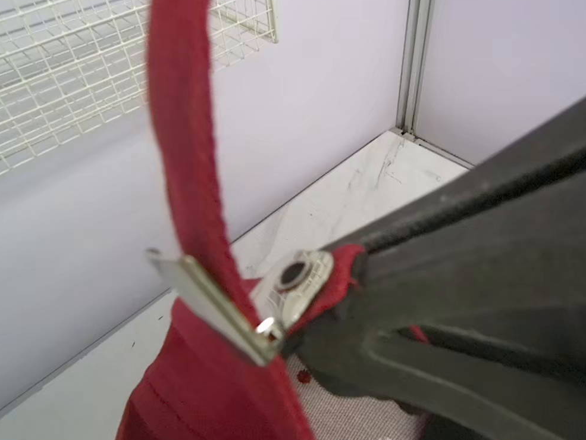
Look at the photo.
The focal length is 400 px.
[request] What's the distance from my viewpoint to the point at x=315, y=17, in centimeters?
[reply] Around 56.1 cm.
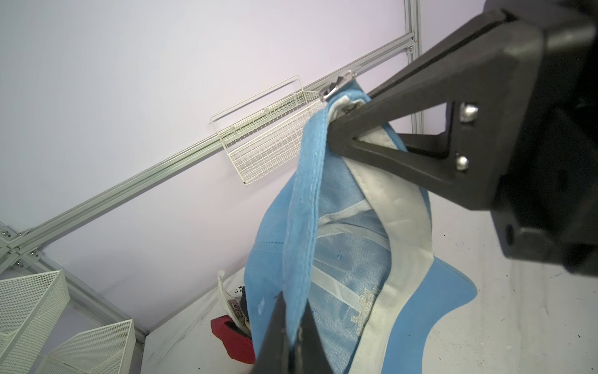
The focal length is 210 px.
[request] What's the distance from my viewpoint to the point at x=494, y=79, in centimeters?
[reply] Around 6.5 cm.
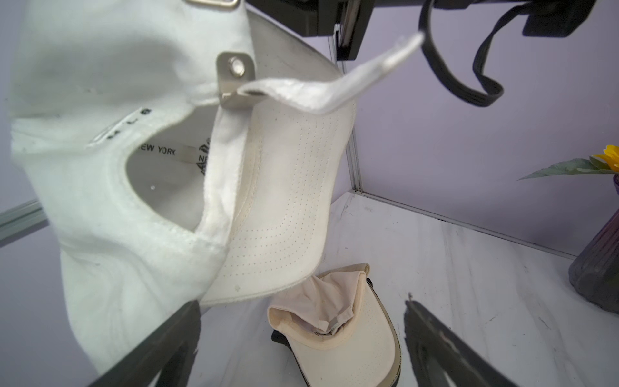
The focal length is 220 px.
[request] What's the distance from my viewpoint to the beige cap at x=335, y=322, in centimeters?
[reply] Around 39.9 cm.
